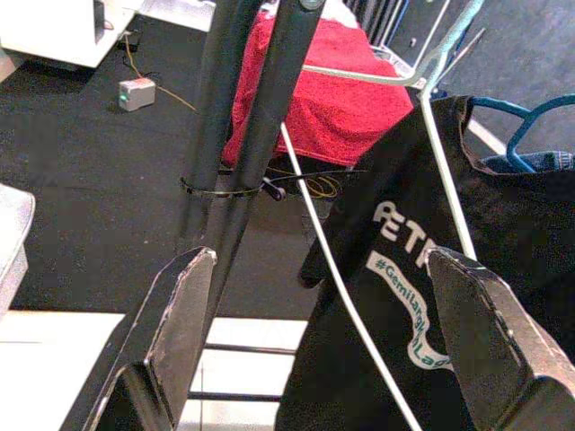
the spot at <187, 176> z-depth: 20.9 cm
estimated depth of the spot at <446, 111>: 33.8 cm
depth offset the spot at <230, 368> relative to the spot at <2, 216>: 30.4 cm
the spot at <6, 246> distance to camera: 53.2 cm
nearer of the spot at <122, 386> and the spot at <471, 102>: the spot at <122, 386>
